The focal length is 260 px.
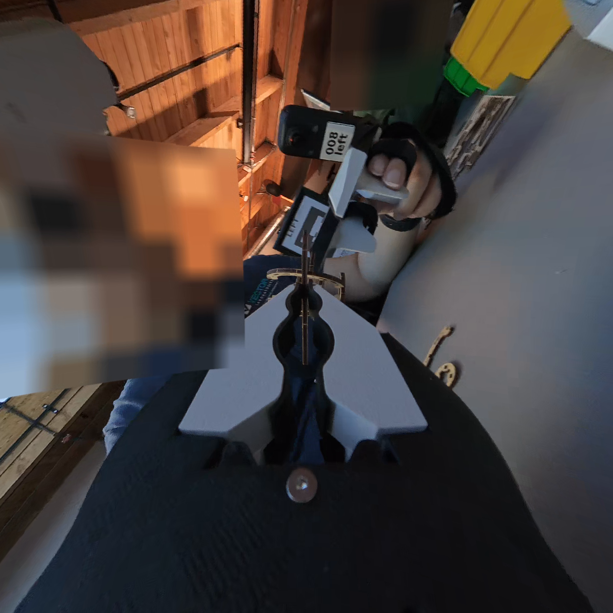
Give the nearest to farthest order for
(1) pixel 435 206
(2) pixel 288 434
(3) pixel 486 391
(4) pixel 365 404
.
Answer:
1. (4) pixel 365 404
2. (3) pixel 486 391
3. (1) pixel 435 206
4. (2) pixel 288 434

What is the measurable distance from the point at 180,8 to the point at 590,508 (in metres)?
3.792

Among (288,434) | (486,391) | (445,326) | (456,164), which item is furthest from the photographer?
(456,164)

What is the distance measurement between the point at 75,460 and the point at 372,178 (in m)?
5.608

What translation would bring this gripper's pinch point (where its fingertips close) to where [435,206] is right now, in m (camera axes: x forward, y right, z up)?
(0.095, 0.126, 0.083)

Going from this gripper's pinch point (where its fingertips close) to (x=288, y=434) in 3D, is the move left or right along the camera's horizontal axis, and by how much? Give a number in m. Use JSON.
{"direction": "left", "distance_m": 0.024}

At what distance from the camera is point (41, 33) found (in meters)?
1.231

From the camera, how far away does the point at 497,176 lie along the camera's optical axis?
26.5 centimetres

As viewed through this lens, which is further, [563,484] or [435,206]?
[435,206]

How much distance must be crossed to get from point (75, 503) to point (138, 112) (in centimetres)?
504.3

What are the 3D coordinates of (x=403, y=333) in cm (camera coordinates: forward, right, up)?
(29.6, 11.2, -3.1)

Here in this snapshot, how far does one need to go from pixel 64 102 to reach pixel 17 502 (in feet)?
15.223

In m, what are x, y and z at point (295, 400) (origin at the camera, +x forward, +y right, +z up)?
(0.382, -0.016, -0.140)

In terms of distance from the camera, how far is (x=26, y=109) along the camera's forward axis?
1.292 meters

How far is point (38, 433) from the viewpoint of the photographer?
3351 mm

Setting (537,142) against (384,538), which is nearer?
(384,538)

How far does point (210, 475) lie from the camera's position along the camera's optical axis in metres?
0.052

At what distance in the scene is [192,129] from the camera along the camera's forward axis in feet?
11.389

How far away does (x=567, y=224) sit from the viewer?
145mm

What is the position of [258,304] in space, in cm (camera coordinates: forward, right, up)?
(48.2, -9.0, 0.4)

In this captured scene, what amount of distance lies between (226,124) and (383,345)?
4591 millimetres

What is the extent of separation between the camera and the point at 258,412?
0.068 metres

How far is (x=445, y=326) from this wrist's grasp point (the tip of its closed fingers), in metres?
0.136

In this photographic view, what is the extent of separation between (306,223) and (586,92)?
779 millimetres

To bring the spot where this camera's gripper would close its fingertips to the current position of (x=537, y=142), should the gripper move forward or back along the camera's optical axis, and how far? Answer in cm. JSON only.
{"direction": "forward", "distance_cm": 7.0}

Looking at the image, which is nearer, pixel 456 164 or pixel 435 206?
pixel 435 206

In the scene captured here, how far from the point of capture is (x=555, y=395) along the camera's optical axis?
0.348ft
